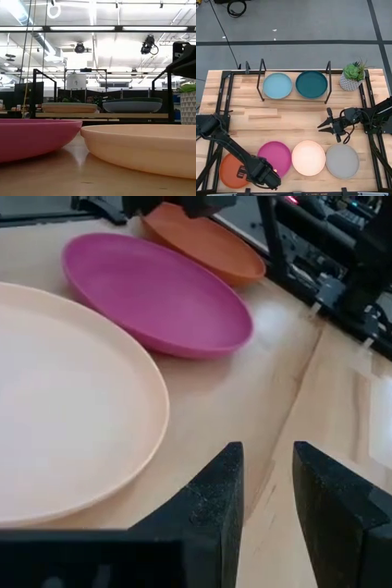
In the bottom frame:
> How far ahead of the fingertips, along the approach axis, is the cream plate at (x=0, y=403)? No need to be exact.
9 centimetres or so.
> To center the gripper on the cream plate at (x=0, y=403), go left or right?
I'd say left.
